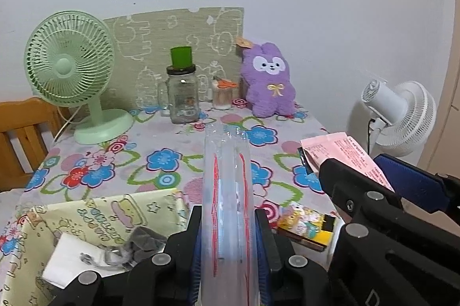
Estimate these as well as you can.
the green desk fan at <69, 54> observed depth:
15 inches
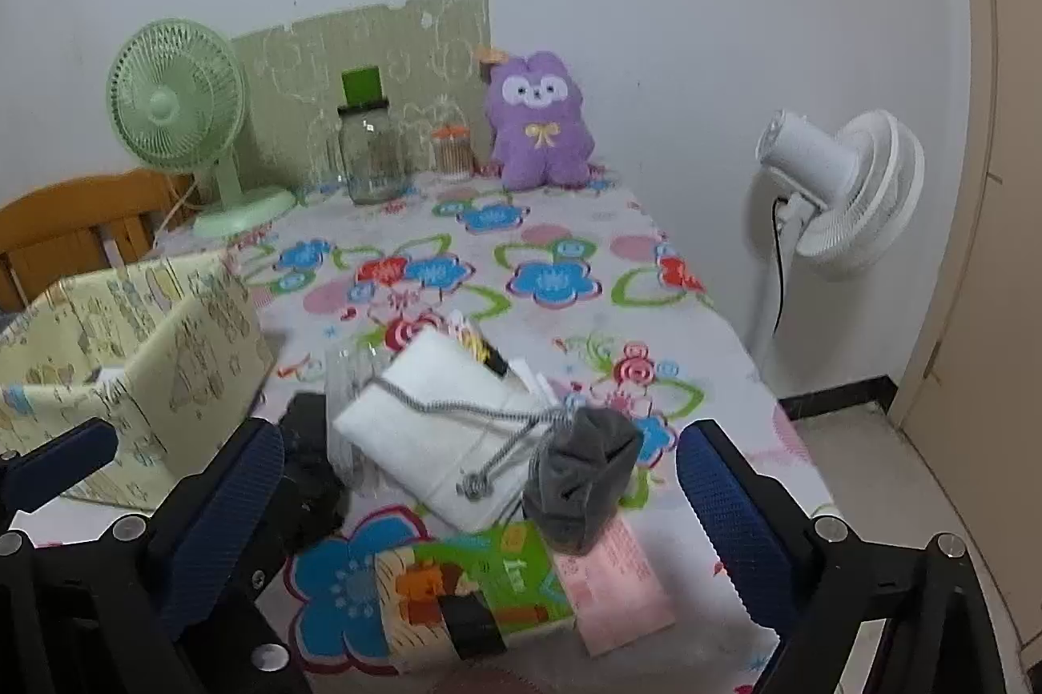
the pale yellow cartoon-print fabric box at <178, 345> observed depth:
9 inches
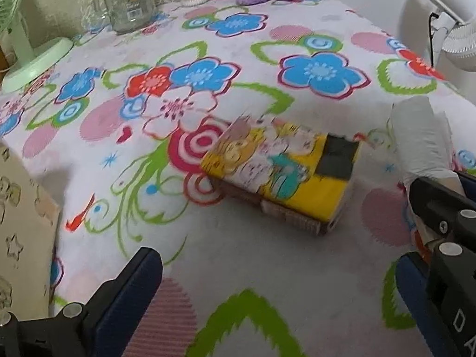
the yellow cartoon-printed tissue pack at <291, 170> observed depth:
6 inches
